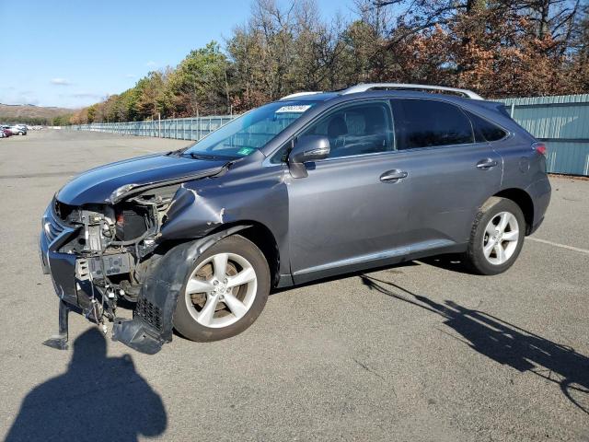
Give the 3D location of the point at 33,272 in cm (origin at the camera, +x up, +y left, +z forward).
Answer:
(-56, 286, 530)

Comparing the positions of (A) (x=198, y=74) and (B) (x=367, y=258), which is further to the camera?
(A) (x=198, y=74)

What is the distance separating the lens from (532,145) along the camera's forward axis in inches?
203

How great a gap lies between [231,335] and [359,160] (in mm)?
1760

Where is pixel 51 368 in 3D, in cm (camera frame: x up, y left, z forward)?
(-99, 163, 325)

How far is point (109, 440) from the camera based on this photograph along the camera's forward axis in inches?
99.3

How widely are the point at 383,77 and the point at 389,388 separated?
2491 cm

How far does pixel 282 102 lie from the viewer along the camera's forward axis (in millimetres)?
4688

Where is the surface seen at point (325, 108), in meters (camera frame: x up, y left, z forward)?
(0.95, -0.26, 4.08)

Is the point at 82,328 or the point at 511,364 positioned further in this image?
the point at 82,328

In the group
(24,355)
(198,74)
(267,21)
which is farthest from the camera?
(198,74)

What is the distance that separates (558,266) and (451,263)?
1.18 m

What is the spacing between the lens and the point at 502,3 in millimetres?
21547

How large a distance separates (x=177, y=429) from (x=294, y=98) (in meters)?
3.18

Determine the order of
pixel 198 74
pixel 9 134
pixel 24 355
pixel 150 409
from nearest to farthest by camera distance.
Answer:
pixel 150 409 < pixel 24 355 < pixel 198 74 < pixel 9 134

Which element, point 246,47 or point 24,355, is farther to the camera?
point 246,47

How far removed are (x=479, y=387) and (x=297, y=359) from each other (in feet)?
3.85

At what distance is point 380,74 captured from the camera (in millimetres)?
26031

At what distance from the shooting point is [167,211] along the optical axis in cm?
333

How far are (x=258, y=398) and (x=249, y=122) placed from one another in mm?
2705

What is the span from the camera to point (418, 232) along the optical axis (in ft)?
14.4

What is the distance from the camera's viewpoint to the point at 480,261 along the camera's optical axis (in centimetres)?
488

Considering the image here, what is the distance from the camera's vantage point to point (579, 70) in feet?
65.0
